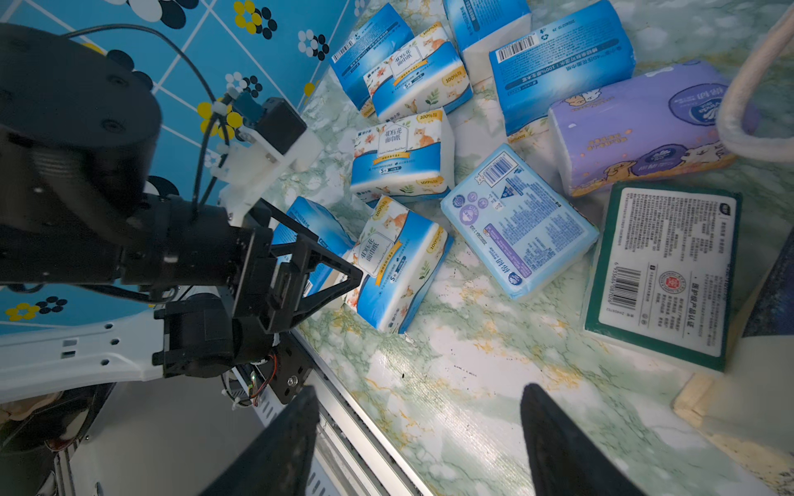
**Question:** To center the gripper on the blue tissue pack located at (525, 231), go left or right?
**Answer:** right

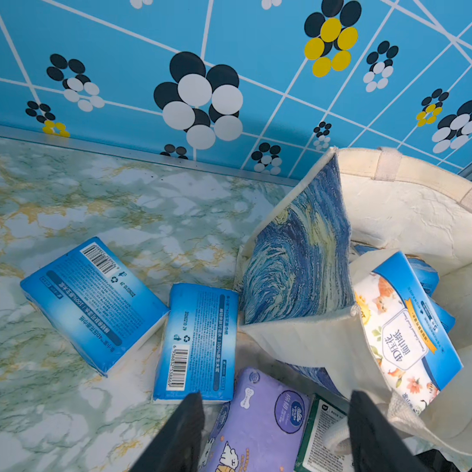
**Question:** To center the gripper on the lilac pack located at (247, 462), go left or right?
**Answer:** left

